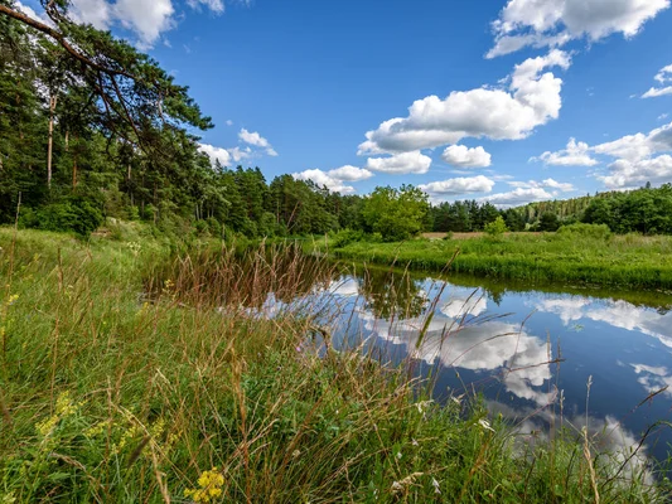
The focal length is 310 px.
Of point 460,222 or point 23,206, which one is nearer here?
point 23,206

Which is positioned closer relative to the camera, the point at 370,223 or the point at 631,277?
the point at 631,277

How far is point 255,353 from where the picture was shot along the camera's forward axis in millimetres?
2676

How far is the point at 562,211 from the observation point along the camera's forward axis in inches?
3020

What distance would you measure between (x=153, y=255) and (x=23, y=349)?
8.91 ft

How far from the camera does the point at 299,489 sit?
1.40 meters

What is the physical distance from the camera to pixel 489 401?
3.79 m

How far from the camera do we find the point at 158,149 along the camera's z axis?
5384 millimetres

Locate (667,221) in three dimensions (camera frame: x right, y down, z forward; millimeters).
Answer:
(41014, -3790, 36110)

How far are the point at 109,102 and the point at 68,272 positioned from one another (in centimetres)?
321

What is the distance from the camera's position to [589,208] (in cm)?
4757

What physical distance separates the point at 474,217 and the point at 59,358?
75967 mm

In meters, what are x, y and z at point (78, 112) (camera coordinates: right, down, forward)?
(-4.34, -2.36, 5.38)

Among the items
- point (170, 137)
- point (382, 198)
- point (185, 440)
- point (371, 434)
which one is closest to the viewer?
point (185, 440)

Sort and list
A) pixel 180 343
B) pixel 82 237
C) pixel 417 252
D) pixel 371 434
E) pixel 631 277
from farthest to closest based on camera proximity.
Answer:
pixel 417 252, pixel 82 237, pixel 631 277, pixel 180 343, pixel 371 434

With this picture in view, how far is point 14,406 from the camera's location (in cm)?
152

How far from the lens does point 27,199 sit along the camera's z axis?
66.9ft

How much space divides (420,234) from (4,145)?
36058 mm

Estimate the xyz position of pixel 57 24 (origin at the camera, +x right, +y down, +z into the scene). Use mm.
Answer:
(-4127, -3383, 4740)

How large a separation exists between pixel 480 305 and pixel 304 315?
842 cm

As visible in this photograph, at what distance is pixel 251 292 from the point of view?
2776 mm

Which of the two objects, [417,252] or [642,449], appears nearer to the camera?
[642,449]

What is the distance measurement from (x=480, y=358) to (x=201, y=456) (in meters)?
5.05
